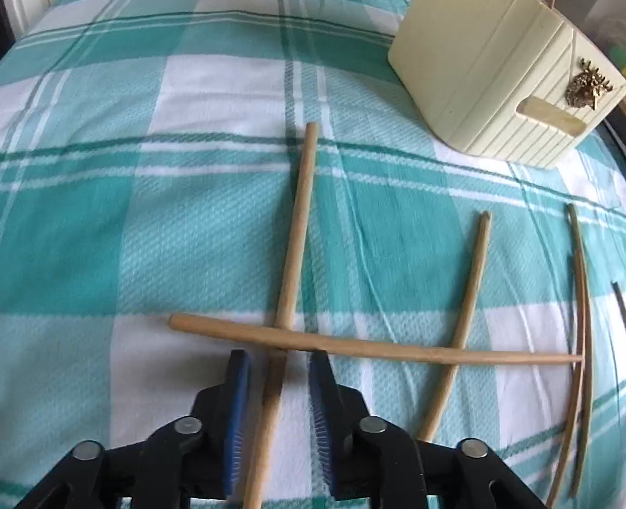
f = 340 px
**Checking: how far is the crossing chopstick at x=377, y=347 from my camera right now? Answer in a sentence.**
The z-distance from the camera to the crossing chopstick at x=377, y=347 is 5.3 inches.

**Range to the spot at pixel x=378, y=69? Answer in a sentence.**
Relative to the camera, the spot at pixel x=378, y=69 sits at a depth of 9.5 inches.

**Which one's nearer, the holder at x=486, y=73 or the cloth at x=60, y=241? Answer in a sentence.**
Of the holder at x=486, y=73 and the cloth at x=60, y=241, the camera is closer to the cloth.

